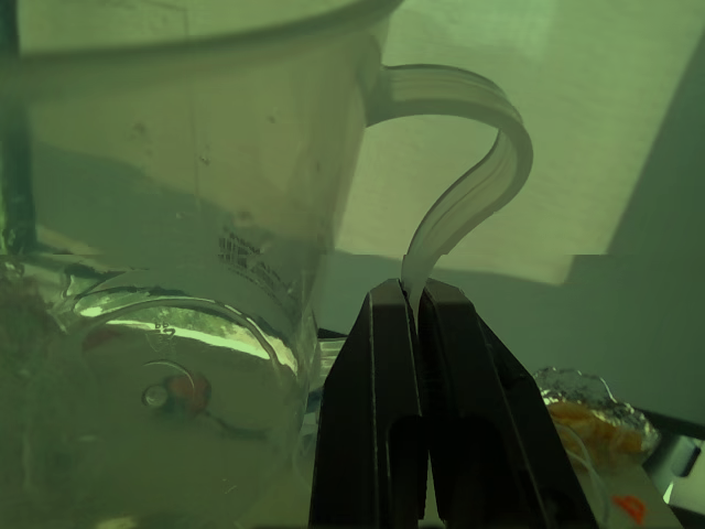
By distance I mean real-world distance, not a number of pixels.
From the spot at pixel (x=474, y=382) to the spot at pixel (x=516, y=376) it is 0.3 inches.
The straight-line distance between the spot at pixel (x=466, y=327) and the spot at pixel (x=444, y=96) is 1.5 inches.
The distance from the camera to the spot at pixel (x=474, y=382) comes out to 2.5 inches.
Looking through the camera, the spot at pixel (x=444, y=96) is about 2.8 inches away.
